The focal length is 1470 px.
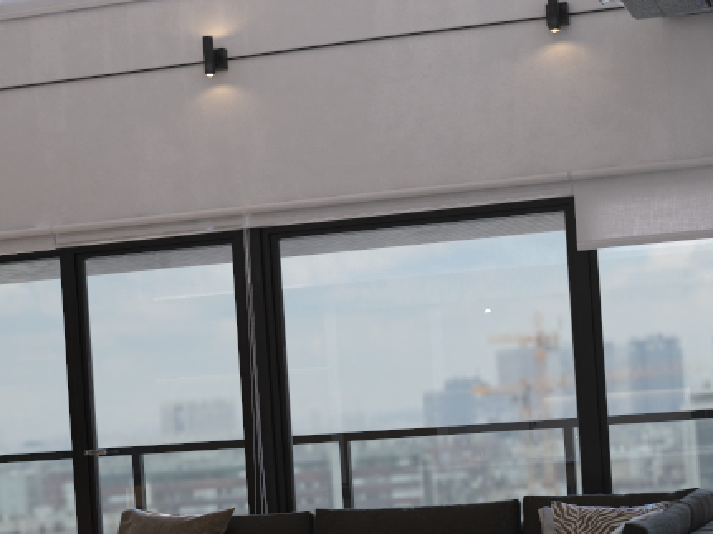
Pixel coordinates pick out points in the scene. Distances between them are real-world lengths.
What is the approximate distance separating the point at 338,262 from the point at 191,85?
1.14m

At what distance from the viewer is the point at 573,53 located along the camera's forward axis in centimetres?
678

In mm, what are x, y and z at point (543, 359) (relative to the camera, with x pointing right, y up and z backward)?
(867, -427, -6795)

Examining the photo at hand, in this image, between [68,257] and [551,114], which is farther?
[68,257]

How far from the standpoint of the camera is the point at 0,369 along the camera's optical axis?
781cm

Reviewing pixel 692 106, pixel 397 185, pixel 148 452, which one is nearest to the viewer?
pixel 692 106

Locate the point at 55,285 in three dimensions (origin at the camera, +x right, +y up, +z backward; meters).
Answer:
(-1.51, -0.11, -7.73)

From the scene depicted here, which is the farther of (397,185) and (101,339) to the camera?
(101,339)

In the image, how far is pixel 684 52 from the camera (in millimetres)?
6602

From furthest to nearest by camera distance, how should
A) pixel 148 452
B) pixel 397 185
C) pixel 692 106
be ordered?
1. pixel 148 452
2. pixel 397 185
3. pixel 692 106

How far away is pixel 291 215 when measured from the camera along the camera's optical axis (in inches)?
284

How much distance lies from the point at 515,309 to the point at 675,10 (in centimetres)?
196

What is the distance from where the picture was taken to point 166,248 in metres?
7.52

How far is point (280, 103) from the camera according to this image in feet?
23.9

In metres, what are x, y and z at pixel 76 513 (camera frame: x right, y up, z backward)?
(-1.41, -1.25, -7.56)

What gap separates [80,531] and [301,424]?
1.31 m

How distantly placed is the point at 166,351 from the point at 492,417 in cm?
172

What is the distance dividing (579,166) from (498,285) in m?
0.67

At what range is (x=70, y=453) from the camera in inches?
300

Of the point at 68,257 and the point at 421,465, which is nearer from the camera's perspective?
the point at 421,465

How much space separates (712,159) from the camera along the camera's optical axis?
647cm

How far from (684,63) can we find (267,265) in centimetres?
222

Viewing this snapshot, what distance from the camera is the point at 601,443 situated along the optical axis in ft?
21.8
